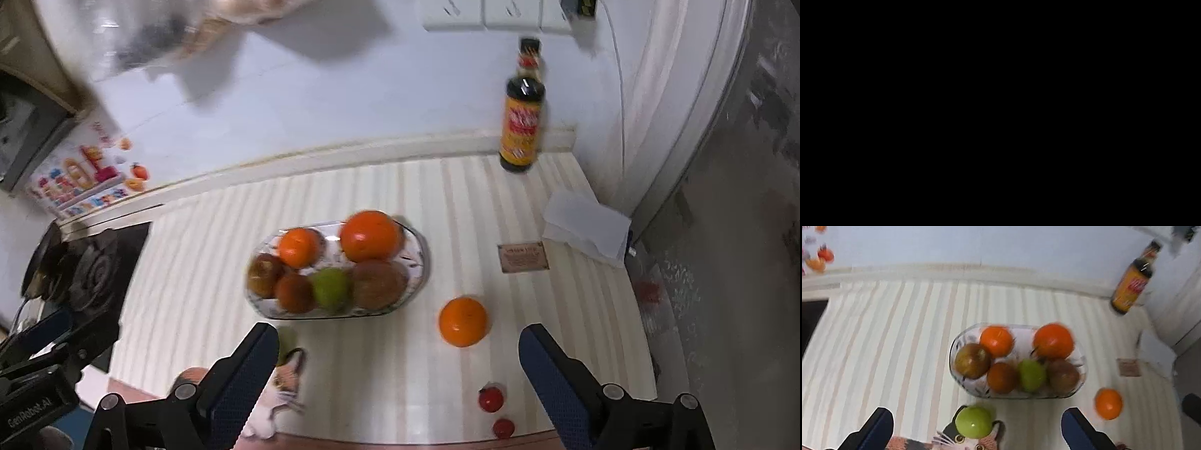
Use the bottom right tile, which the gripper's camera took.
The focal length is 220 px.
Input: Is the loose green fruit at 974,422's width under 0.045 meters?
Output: no
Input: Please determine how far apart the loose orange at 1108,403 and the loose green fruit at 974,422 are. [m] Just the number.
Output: 0.258
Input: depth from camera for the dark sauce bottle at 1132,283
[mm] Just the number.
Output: 425
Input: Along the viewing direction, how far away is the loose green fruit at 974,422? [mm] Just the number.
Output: 320
